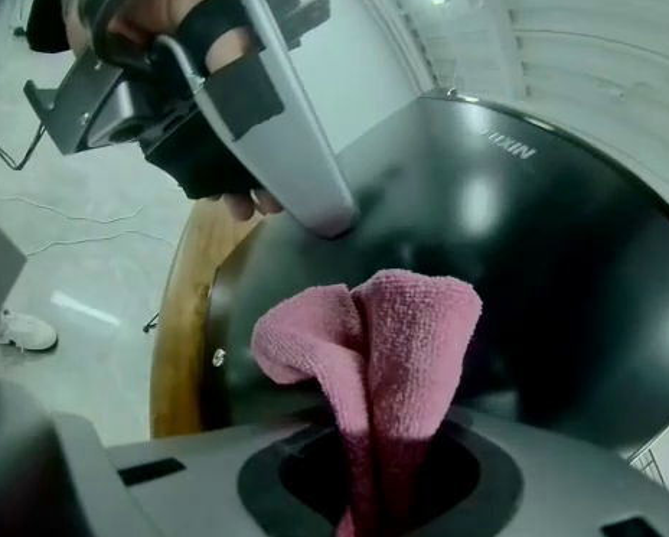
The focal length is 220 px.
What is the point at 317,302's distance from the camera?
0.102 meters

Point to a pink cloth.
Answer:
(390, 332)

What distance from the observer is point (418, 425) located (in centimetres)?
6.4

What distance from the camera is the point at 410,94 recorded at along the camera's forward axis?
9.042 ft

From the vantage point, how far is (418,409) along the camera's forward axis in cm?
6.6

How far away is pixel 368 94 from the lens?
2714mm
